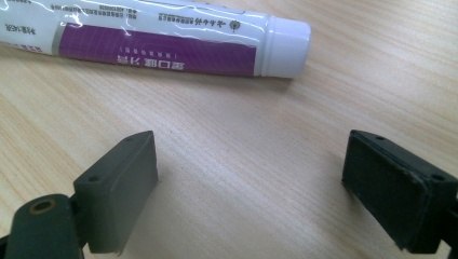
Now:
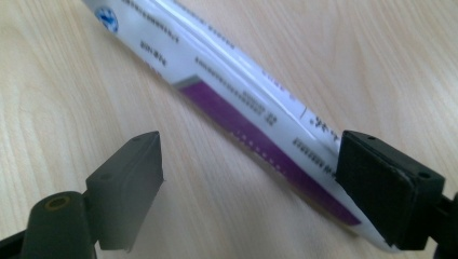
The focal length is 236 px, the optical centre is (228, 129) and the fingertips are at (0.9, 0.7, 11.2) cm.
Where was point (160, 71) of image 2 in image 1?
[36, 44]
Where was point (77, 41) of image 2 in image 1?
out of view
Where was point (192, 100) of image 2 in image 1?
[76, 50]
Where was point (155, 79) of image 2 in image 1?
[42, 61]
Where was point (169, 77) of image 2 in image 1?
[44, 42]
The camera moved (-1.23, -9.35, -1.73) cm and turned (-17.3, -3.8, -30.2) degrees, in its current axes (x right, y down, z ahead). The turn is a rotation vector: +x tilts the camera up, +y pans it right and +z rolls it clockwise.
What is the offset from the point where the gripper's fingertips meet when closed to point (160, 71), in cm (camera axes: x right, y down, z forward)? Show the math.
Same point in image 1: (36, 44)
Lens distortion: small
With the camera's turn undone = (36, 44) rotated by (17.3, 3.8, 30.2) degrees = (118, -146)
Disparity in y = -146 - 71 = -217 px
Pixels from centre = -146 - 129 = -275 px
Depth = (focal length · move down - pixels from centre · move ahead) / disparity = (236 · (-9.35) - (-275) · (-1.73)) / (-217) = (-2206.6 - 475.75) / (-217) = -2682.35 / (-217) = 12.4 cm
Right of the camera = (x - centre x) · depth / focal length = (160 - 228) · 12.4 / 236 = -3.6 cm
Down from the camera = (y - centre y) · depth / focal length = (71 - 129) · 12.4 / 236 = -3.0 cm
From the fingertips = (right, down, depth) - fingertips = (-3.6, -3.0, 12.4) - (0.9, 0.7, 11.2) = (-4.5, -3.7, 1.2) cm
Between the fingers? no
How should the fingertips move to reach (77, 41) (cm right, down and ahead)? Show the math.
Same point in image 1: out of view, so can't triangulate
Depth by eye ≈ 12.9 cm
Right of the camera ≈ -8.4 cm
Down from the camera ≈ -4.9 cm
From the fingertips = (right, down, depth) - fingertips = (-8.4, -4.9, 12.9) - (0.9, 0.7, 11.2) = (-9.3, -5.6, 1.7) cm
Between the fingers? no
